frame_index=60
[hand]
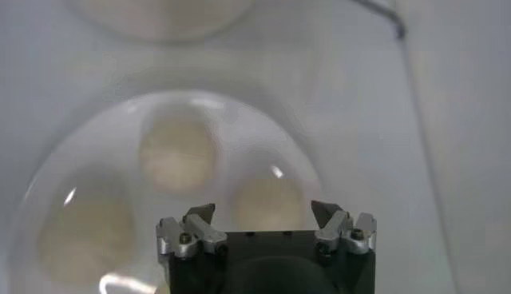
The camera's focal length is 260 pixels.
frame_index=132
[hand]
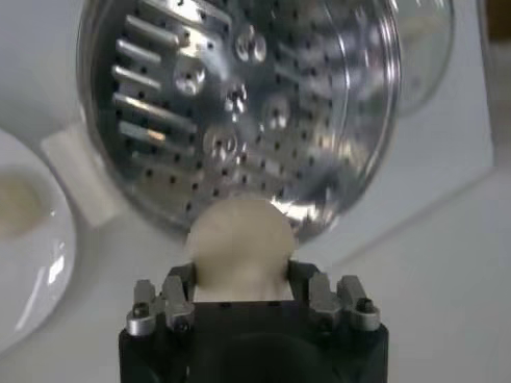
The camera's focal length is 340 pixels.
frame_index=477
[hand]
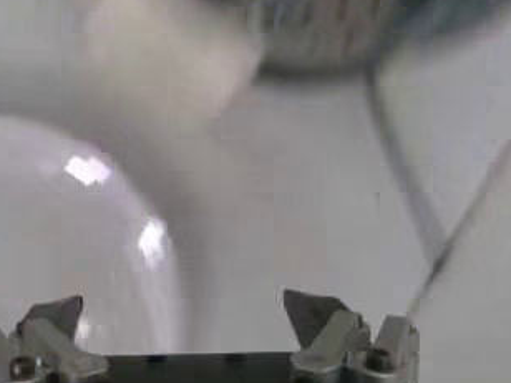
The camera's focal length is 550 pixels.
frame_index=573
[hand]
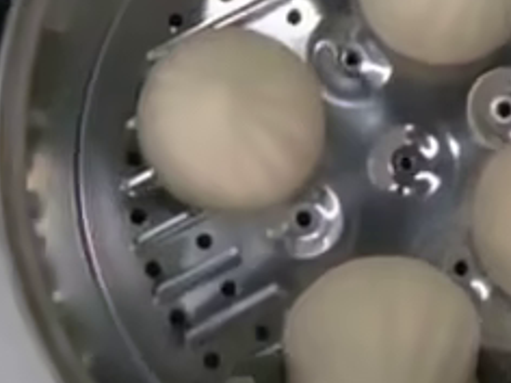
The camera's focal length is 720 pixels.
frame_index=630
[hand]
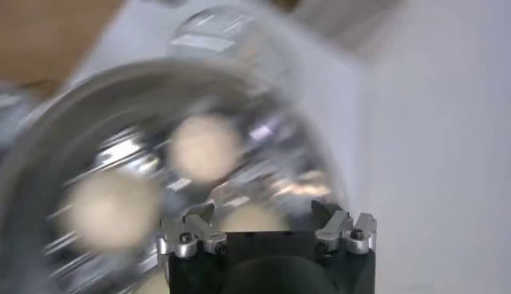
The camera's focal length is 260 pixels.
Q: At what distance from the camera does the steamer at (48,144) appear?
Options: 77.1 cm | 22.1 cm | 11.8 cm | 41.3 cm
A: 22.1 cm
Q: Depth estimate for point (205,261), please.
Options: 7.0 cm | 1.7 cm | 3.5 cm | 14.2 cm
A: 14.2 cm
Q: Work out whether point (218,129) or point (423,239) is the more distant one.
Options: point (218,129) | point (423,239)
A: point (423,239)
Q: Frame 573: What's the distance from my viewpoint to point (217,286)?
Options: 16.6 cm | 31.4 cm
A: 31.4 cm
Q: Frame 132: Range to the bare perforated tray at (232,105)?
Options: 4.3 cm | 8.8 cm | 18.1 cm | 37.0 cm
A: 37.0 cm
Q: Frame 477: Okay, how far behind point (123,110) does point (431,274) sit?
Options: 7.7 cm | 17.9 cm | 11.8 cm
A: 11.8 cm
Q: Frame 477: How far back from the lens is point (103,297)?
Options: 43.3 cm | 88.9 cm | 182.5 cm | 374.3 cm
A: 43.3 cm
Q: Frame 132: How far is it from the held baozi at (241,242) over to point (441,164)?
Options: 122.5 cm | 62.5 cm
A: 62.5 cm
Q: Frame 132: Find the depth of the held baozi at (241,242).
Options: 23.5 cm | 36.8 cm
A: 23.5 cm
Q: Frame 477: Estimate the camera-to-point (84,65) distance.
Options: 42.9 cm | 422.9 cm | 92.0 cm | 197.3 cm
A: 42.9 cm
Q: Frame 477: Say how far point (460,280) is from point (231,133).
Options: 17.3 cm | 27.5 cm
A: 27.5 cm
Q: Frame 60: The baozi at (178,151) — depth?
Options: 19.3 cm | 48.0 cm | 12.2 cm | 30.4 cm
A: 30.4 cm
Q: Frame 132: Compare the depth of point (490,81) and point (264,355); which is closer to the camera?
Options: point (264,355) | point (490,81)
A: point (264,355)
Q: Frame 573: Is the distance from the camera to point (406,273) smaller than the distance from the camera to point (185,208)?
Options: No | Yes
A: Yes
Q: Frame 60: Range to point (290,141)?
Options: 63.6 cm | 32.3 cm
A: 32.3 cm
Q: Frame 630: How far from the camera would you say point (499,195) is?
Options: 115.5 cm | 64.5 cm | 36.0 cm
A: 36.0 cm
